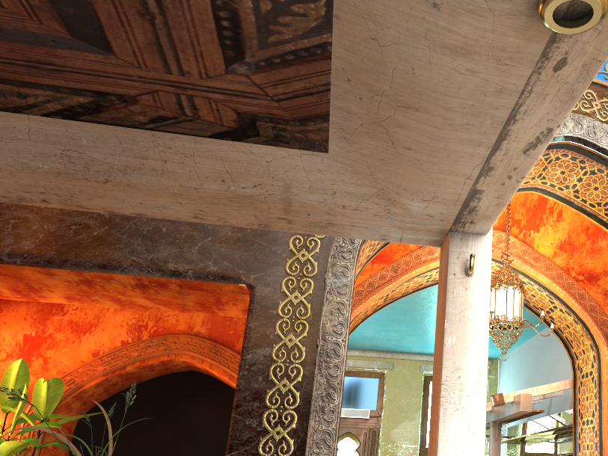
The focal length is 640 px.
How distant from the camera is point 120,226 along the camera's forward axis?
17.7 ft

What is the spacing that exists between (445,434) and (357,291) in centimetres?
574

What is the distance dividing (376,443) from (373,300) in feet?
26.6

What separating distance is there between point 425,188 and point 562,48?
3.32 ft

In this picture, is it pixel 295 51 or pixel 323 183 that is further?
pixel 323 183

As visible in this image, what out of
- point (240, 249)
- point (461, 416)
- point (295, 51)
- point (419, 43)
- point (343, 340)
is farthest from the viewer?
point (240, 249)

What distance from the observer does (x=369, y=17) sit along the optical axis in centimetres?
187

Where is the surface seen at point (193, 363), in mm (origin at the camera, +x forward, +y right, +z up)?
(8291, -1285, -1672)

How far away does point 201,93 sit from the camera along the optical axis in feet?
7.99

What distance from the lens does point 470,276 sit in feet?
9.72

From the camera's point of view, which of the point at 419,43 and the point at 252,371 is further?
the point at 252,371

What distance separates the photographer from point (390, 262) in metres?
8.59

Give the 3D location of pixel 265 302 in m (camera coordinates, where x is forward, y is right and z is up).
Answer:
(5.14, -0.27, -0.58)

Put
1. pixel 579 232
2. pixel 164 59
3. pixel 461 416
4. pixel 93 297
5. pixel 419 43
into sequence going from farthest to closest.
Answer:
pixel 579 232
pixel 93 297
pixel 461 416
pixel 164 59
pixel 419 43

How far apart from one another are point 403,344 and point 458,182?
12.8m

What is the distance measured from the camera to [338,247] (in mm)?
5181

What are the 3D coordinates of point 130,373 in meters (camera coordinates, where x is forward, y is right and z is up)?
(8.33, -1.99, -1.77)

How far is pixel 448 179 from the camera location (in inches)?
101

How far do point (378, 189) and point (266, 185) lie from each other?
48 cm

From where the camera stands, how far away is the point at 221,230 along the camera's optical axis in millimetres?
5366

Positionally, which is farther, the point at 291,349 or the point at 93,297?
the point at 93,297

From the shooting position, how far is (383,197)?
9.40ft

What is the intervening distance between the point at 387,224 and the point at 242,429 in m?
2.41
